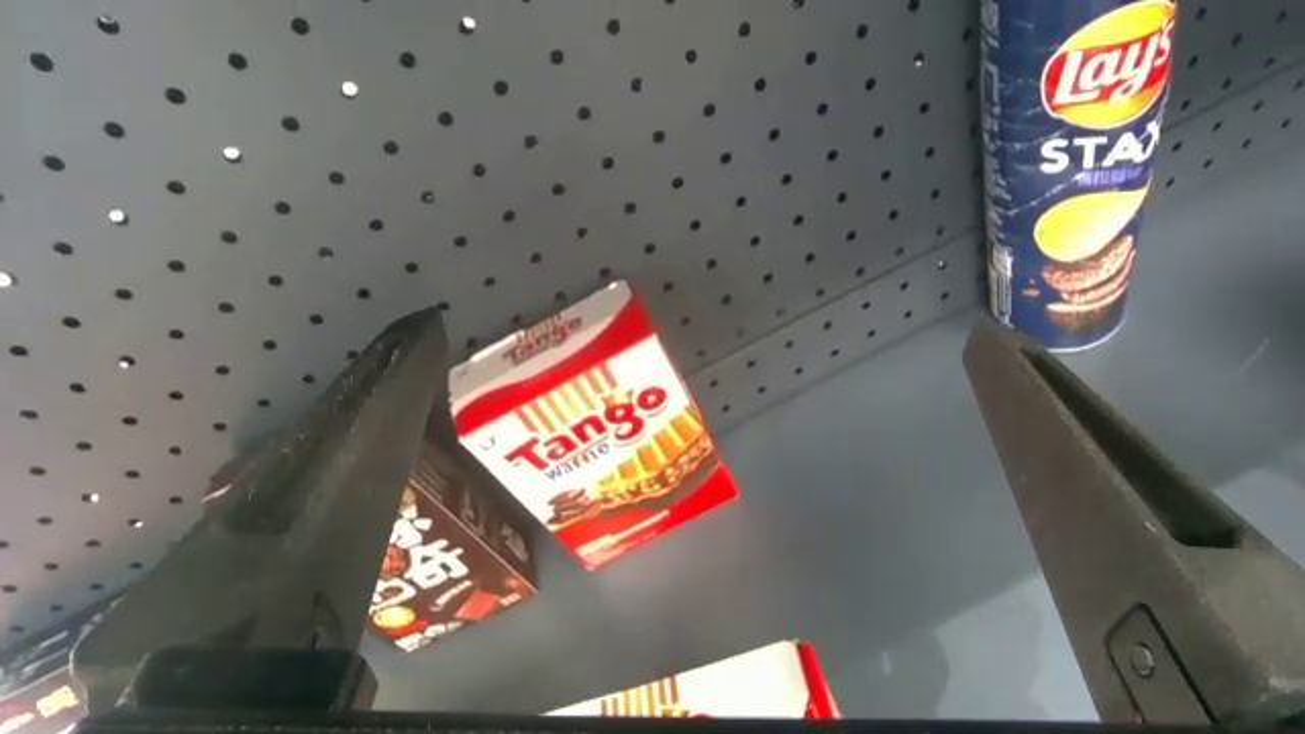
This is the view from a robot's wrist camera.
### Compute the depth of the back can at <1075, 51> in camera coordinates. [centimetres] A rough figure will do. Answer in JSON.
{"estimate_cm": 25}

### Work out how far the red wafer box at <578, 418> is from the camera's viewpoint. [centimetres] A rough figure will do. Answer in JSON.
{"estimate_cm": 31}

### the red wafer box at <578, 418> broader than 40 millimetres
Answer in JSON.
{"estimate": true}

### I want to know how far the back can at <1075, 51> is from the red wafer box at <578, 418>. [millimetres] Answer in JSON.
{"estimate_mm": 248}

